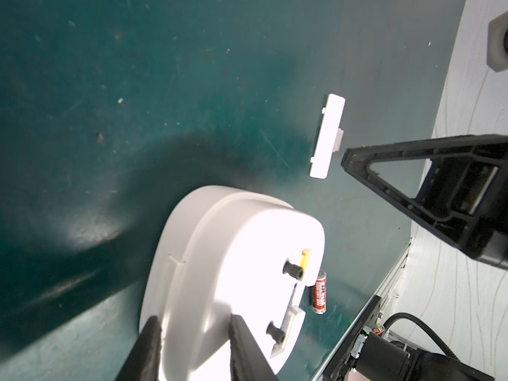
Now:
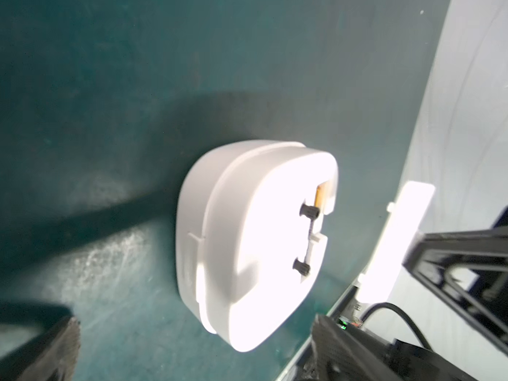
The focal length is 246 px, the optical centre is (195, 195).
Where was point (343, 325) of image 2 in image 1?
[364, 336]
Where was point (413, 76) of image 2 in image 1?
[425, 97]
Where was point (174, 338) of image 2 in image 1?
hidden
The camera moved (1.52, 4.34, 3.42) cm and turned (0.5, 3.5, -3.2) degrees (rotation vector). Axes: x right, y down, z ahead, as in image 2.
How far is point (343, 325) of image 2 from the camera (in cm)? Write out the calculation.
In image 1: (364, 336)
Lens distortion: small, but non-square pixels can throw off triangulation
Depth ≈ 40.8 cm
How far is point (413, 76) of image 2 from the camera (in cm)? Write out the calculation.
In image 1: (425, 97)
Lens distortion: small, but non-square pixels can throw off triangulation
Depth ≈ 33.5 cm
